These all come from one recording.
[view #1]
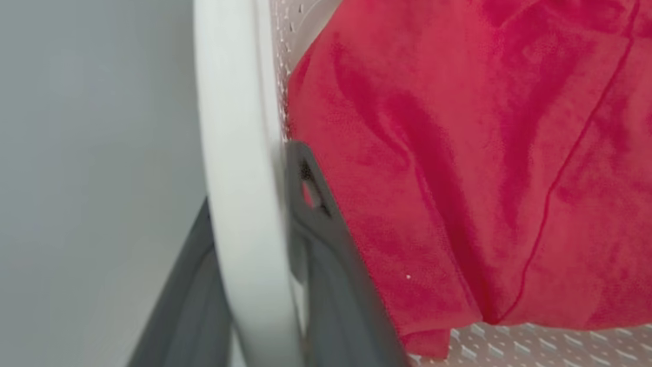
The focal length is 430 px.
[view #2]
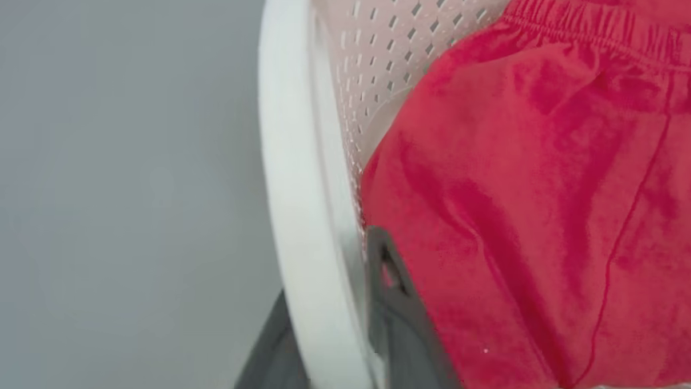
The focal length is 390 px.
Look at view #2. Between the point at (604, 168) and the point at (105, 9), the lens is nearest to the point at (604, 168).
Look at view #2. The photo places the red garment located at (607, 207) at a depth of 15.0 cm.
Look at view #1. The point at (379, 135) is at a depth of 19.0 cm.
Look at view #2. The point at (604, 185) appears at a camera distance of 15.1 cm.
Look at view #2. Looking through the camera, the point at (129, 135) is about 31.0 cm away.
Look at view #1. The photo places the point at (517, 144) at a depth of 19.5 cm.
